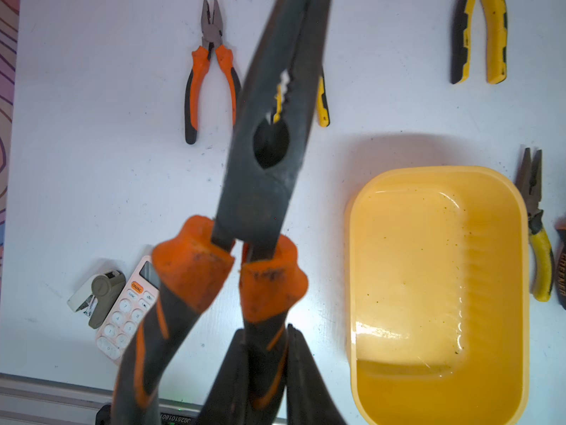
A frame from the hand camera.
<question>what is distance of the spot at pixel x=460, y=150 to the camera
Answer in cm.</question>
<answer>30 centimetres</answer>
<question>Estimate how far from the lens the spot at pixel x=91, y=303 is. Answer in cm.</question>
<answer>28 centimetres</answer>
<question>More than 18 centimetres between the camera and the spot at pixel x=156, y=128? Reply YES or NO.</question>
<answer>YES</answer>
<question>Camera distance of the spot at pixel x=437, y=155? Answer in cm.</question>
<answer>30 centimetres</answer>
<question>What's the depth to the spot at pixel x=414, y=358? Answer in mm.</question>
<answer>300 millimetres</answer>
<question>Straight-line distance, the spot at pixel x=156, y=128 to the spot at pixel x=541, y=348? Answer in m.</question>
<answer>0.53 metres</answer>
